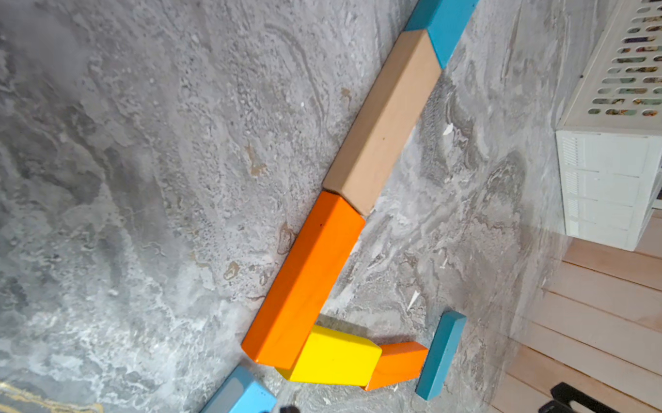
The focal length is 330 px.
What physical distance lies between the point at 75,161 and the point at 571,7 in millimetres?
435

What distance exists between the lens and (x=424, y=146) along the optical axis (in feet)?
0.79

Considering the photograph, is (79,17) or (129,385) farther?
(129,385)

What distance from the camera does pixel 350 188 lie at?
0.558 feet

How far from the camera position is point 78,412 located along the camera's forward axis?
0.347 ft

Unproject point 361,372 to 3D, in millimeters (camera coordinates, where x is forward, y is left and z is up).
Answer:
(226, -20, -110)

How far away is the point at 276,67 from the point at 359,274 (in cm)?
13.4

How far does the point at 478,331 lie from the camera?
456 mm

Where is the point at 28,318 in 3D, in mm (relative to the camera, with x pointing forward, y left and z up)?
(89, 99, -34)

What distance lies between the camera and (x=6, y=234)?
0.268 feet

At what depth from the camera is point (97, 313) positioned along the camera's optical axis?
0.10 metres

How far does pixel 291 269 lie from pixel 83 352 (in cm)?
9.4

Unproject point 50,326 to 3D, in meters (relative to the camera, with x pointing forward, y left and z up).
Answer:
(0.094, 0.096, -0.038)

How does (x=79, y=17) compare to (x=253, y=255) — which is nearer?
(x=79, y=17)

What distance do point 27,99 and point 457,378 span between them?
0.51m

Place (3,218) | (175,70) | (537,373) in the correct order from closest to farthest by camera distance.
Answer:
(3,218) < (175,70) < (537,373)

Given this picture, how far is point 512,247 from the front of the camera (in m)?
0.46

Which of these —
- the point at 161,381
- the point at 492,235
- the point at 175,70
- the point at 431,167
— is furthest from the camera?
the point at 492,235

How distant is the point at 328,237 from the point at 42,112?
123 mm

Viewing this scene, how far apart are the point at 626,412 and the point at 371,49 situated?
2.531 feet

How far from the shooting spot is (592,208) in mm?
555

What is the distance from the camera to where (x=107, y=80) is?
9.5cm

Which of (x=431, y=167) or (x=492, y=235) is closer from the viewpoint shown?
(x=431, y=167)
